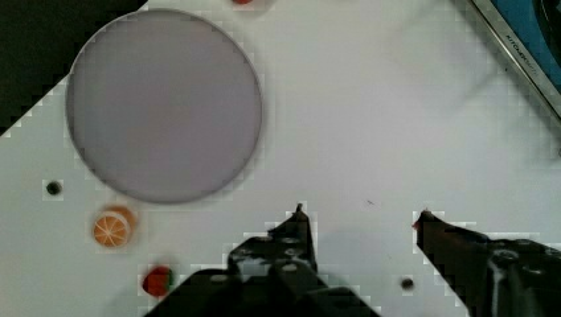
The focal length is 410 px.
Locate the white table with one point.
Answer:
(369, 119)

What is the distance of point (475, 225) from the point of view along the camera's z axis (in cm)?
52.9
